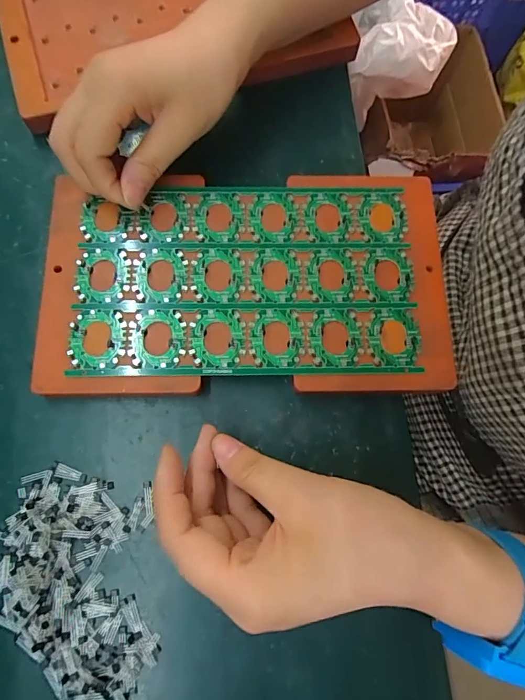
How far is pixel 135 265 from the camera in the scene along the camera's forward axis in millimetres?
251

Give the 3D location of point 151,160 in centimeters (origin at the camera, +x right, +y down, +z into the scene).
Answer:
(-6.4, -11.0, 24.2)

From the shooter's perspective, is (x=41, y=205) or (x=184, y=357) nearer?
(x=184, y=357)

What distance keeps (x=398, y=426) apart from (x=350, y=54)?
0.27 m

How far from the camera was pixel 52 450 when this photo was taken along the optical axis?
23.9 centimetres

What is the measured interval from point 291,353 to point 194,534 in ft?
0.37

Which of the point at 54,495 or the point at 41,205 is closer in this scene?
the point at 54,495

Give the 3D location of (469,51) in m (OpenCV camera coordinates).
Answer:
(0.493, -0.711, 0.995)

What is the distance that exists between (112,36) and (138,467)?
0.30 m

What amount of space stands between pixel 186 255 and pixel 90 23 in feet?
0.64

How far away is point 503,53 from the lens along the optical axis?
1003mm

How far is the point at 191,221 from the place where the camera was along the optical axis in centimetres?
26.0

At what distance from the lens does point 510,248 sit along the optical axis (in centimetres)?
18.0

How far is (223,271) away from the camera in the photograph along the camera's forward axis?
0.833 feet

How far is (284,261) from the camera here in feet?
0.84

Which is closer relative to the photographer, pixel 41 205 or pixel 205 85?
pixel 205 85

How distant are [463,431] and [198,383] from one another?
188 mm

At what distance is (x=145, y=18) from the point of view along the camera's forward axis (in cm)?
30.1

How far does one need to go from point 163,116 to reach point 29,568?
0.25 meters

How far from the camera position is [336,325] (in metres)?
0.25

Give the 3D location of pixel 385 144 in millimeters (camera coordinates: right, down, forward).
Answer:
(241, -403, 819)
